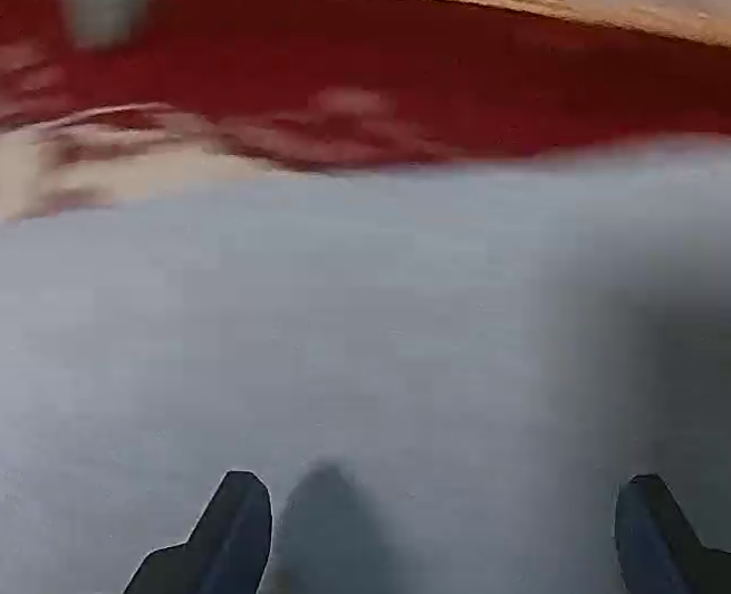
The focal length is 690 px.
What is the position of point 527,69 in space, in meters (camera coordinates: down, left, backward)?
(-0.097, -0.067, -0.274)

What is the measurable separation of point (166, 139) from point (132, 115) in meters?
0.05

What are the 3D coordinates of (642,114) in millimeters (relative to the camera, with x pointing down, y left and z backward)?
(-74, -110, -253)

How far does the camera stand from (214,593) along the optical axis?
88 millimetres

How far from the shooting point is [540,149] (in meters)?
0.28

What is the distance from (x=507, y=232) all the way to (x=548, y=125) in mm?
144

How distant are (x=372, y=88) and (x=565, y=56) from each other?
9.3cm

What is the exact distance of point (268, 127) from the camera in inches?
12.91

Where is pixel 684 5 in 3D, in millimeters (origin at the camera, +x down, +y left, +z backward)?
(-119, -125, -236)

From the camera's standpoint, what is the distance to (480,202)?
15.6cm

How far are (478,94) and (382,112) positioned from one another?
0.05m

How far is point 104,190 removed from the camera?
13.00 inches

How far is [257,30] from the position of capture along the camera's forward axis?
1.108 feet

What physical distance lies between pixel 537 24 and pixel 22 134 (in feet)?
1.07

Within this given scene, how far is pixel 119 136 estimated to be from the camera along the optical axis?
0.37 meters

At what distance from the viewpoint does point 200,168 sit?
1.047 ft

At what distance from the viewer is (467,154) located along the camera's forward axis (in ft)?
0.95

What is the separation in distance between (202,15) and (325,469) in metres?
0.30
